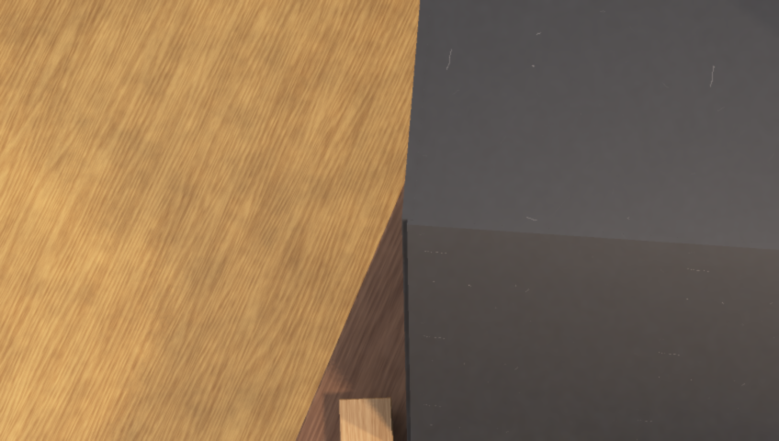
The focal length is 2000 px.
Operator: please estimate depth for point x=418, y=425
Give it in feet. No need to be exact.
Robot: 6
Operator: Which of the two, point x=37, y=326 or point x=767, y=170, is further from the camera?
Robot: point x=37, y=326
Operator: how far point x=652, y=100 from point x=37, y=326
Give it in feet. No need to be exact.
Robot: 5
